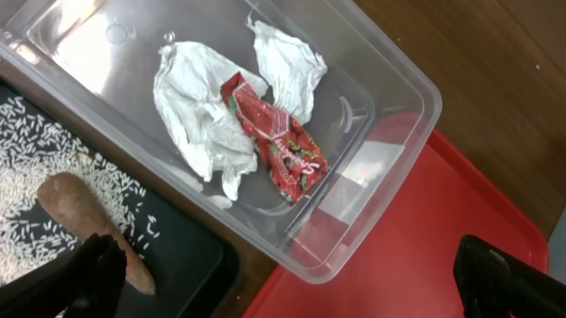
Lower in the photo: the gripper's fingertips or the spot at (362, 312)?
the spot at (362, 312)
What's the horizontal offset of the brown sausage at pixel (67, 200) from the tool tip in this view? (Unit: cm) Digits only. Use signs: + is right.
-17
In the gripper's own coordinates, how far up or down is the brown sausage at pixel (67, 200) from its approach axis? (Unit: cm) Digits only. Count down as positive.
9
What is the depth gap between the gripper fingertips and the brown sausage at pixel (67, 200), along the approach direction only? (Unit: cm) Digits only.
14
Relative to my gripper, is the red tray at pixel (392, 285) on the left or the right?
right
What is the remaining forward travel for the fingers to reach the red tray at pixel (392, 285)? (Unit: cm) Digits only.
19
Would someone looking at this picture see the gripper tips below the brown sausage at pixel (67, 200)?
yes
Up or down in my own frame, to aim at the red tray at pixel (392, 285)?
down
